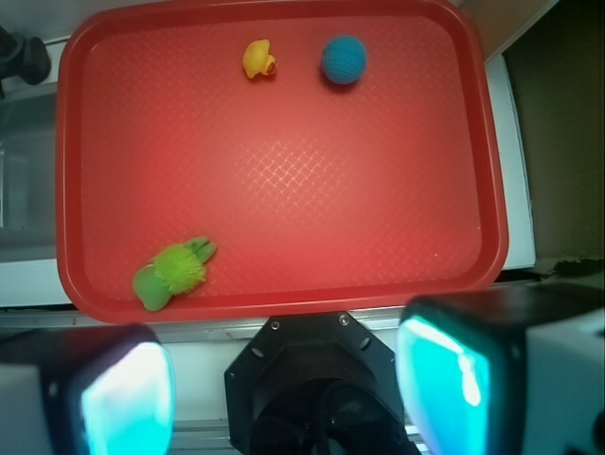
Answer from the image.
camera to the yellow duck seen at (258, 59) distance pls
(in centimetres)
Approx. 27.8 cm.

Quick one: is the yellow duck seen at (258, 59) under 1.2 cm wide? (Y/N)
N.

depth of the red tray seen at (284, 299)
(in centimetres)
Approx. 26.8 cm.

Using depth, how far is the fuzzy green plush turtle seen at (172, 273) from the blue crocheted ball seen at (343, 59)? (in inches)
Approx. 9.2 in.

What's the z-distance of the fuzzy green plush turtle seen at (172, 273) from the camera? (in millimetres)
Approx. 256 mm.

